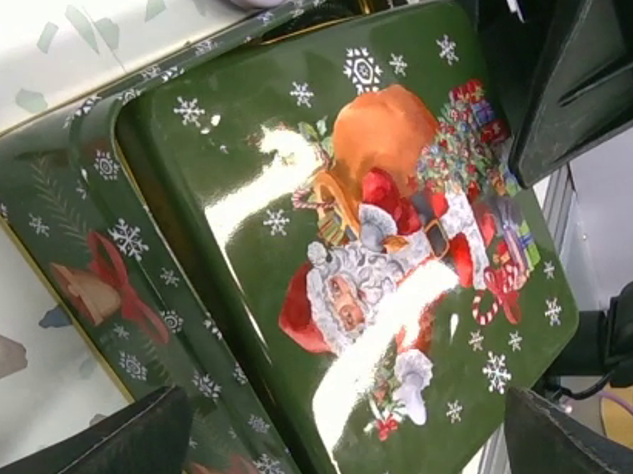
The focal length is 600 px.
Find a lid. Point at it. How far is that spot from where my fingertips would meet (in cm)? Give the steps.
Where the fingertips would meet: pixel (344, 398), depth ≈ 14.8 cm
Lid: pixel (384, 287), depth ≈ 20.1 cm
Forward = object depth - fingertip depth = 20.1 - 14.8 = 5.3 cm
Right of the fingertips ≈ 1.0 cm
Down from the fingertips ≈ -2.8 cm
Distance = sqrt(forward^2 + right^2 + down^2) = sqrt(5.3^2 + 1.0^2 + (-2.8)^2) = 6.1 cm
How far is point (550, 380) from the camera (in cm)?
60.9
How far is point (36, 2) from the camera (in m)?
0.17
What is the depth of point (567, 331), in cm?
29.3
